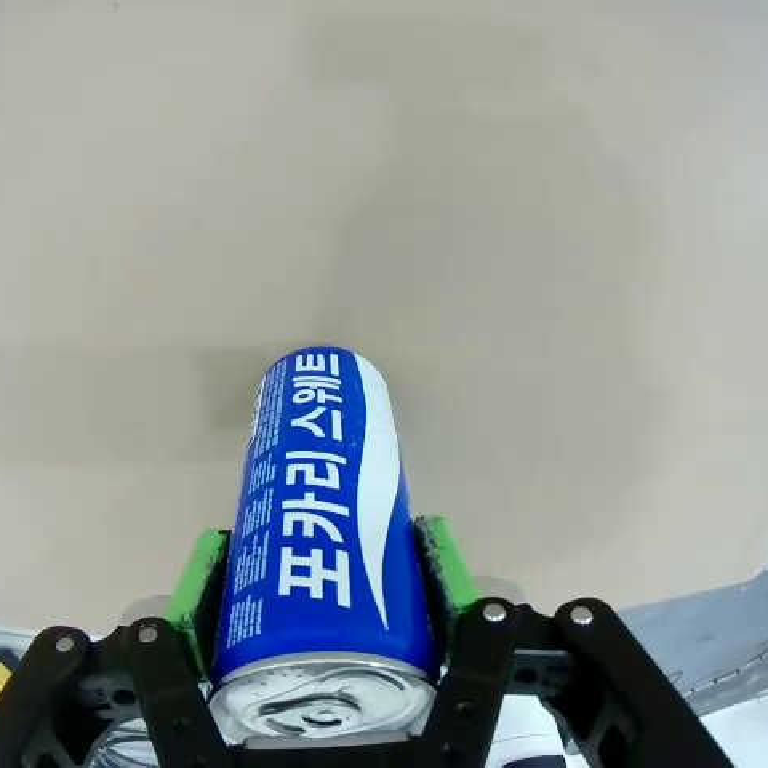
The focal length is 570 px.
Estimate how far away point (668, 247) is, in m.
0.201
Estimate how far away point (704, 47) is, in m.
0.159
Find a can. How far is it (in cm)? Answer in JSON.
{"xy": [325, 639], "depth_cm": 9.4}
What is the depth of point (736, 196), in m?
0.190
